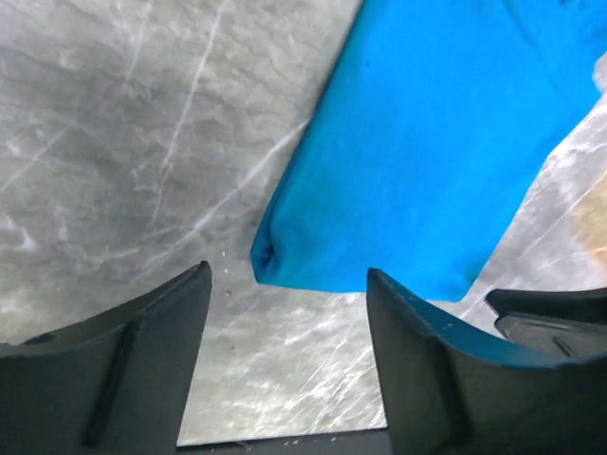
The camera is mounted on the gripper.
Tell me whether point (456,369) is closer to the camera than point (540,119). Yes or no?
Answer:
yes
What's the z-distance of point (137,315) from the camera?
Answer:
9.1 centimetres
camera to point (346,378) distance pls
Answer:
31.3 centimetres
